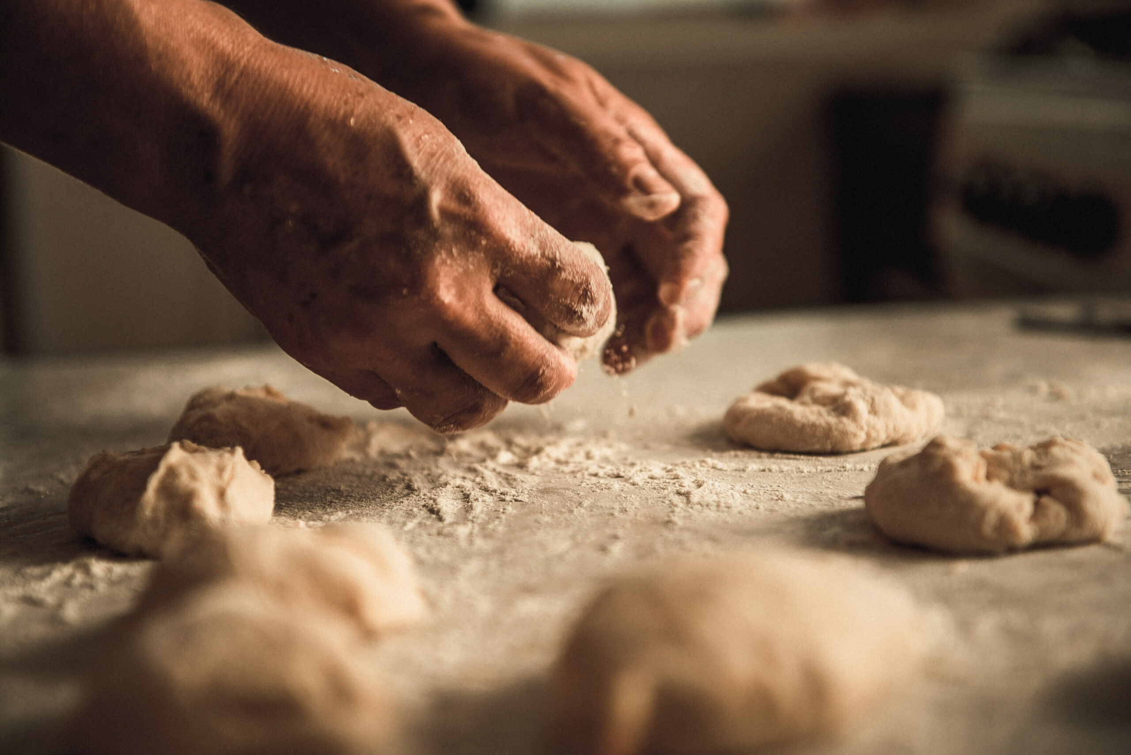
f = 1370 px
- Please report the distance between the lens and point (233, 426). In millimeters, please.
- 524 mm
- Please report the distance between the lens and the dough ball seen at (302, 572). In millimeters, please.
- 374 mm
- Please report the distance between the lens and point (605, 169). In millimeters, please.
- 551 mm
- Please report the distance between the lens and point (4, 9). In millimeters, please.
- 421 mm
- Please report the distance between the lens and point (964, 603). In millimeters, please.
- 392 mm
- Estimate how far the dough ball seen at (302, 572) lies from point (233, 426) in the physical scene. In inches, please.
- 6.4 in
